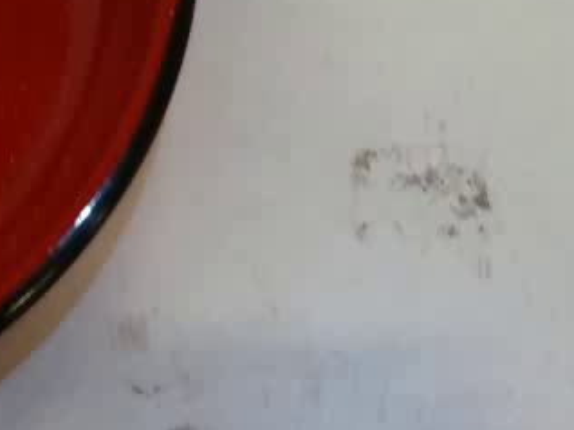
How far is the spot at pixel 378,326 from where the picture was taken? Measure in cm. 26.5 cm
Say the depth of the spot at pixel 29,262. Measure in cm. 23.5 cm
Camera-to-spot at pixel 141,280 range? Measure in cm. 26.5 cm
